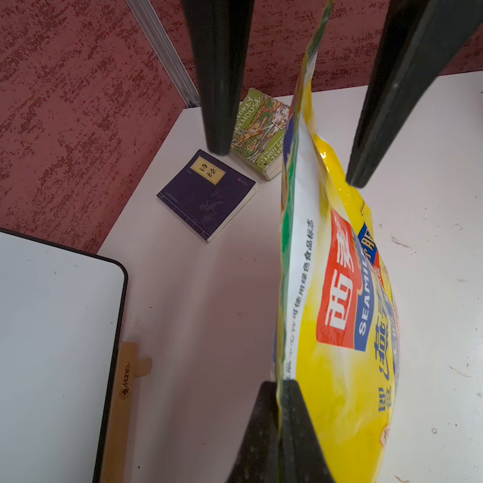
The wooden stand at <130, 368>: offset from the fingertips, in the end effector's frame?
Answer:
184 millimeters left, 196 millimeters down, 169 millimeters forward.
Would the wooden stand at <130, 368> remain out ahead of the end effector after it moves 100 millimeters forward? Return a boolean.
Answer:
True
